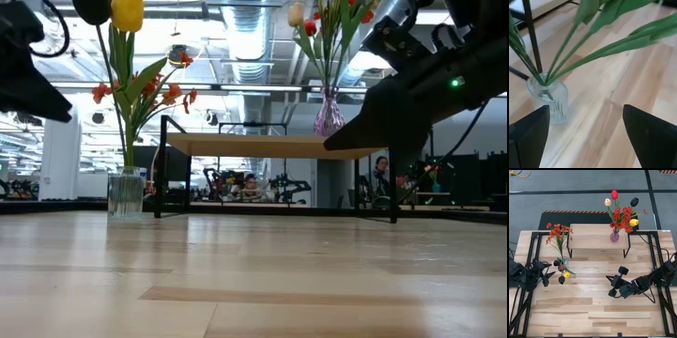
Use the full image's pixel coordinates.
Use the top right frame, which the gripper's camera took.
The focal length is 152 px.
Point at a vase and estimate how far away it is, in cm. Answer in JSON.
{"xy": [548, 99], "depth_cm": 21.2}
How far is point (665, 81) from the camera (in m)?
0.33
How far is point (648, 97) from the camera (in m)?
0.30
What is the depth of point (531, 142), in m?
0.07
